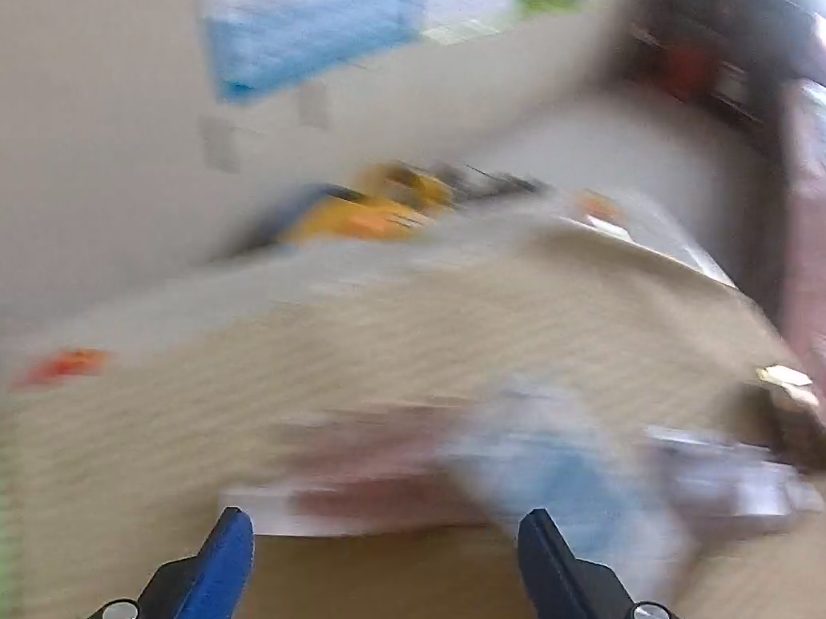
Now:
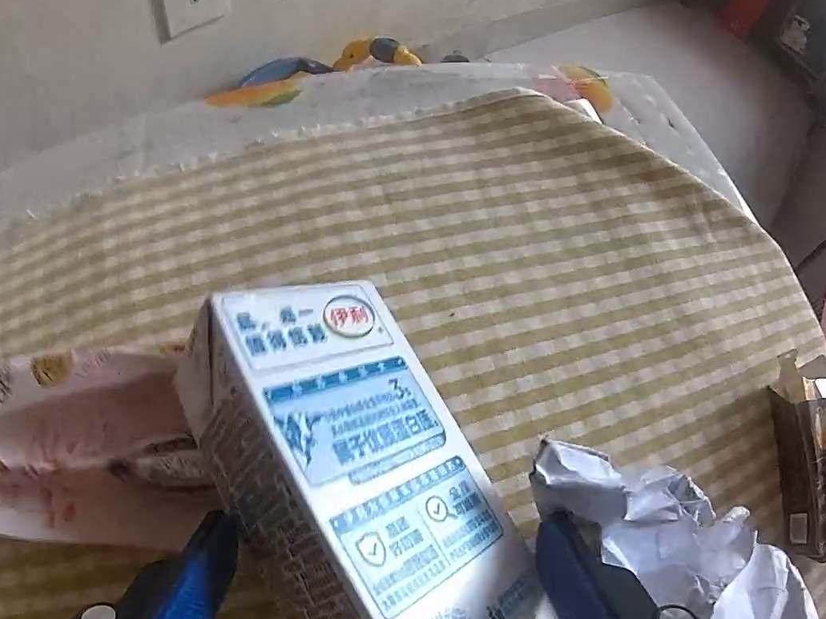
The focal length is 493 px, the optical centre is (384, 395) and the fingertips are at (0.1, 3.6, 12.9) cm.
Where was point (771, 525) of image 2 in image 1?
[771, 458]
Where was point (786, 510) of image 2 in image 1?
[778, 448]
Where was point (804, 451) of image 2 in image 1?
[781, 409]
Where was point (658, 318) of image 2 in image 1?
[671, 354]
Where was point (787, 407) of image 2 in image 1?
[766, 391]
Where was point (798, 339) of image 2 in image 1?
[765, 350]
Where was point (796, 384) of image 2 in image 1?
[771, 378]
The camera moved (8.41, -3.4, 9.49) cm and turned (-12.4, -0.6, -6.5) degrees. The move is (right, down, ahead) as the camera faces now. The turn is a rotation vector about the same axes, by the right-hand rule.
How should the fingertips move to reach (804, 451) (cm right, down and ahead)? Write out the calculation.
In image 1: (781, 409)
Lens distortion: too large to triangulate
Depth by eye ~ 13.9 cm
Right of the camera ~ 16.4 cm
Down from the camera ~ 2.2 cm
From the fingertips = (right, down, depth) - fingertips = (16.4, 2.2, 13.9) - (0.1, 3.6, 12.9) = (16.3, -1.4, 1.0) cm
If I closed now, would that point be between the fingertips? no
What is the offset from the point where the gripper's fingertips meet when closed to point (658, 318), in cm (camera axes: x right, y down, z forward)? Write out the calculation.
In image 1: (671, 354)
Lens distortion: too large to triangulate
Depth by eye ~ 17.0 cm
Right of the camera ~ 10.7 cm
Down from the camera ~ -3.0 cm
From the fingertips = (right, down, depth) - fingertips = (10.7, -3.0, 17.0) - (0.1, 3.6, 12.9) = (10.6, -6.6, 4.1) cm
If I closed now, would that point be between the fingertips? no
